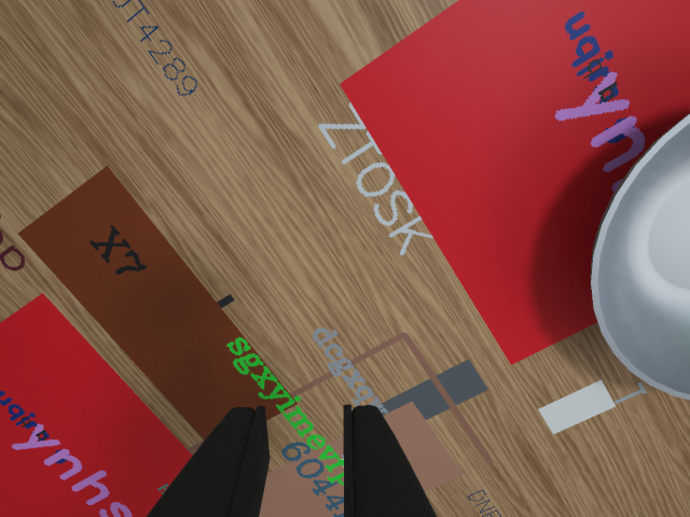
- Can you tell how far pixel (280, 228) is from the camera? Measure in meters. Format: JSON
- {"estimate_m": 0.243}
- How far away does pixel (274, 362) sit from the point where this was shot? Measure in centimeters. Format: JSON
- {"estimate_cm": 27.1}
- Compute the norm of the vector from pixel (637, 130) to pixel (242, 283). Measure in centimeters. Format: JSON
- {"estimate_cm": 22.2}
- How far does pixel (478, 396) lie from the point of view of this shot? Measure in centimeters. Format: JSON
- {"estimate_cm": 27.3}
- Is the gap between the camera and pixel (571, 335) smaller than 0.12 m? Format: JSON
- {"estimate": false}
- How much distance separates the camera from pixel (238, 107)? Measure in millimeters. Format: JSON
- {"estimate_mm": 223}
